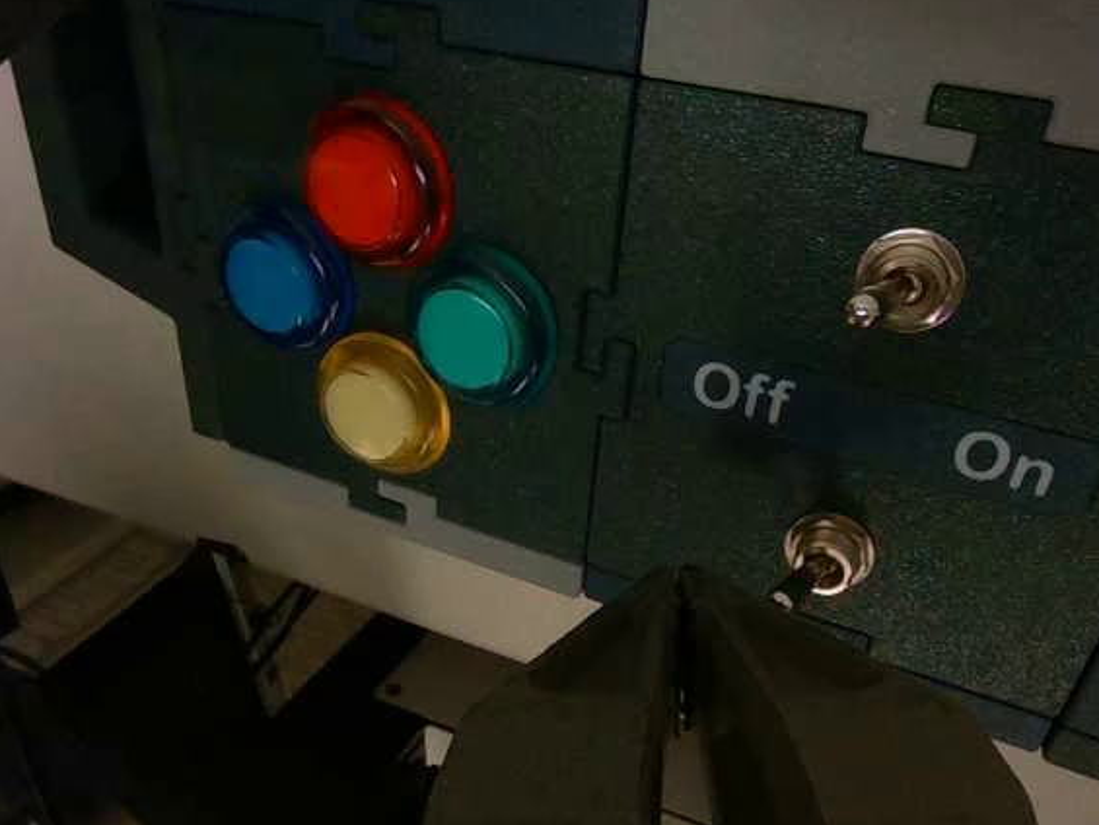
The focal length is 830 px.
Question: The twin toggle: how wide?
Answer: 0.7 in

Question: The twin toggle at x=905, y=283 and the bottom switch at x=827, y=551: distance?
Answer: 2.1 in

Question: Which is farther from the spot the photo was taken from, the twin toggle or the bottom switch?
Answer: The bottom switch

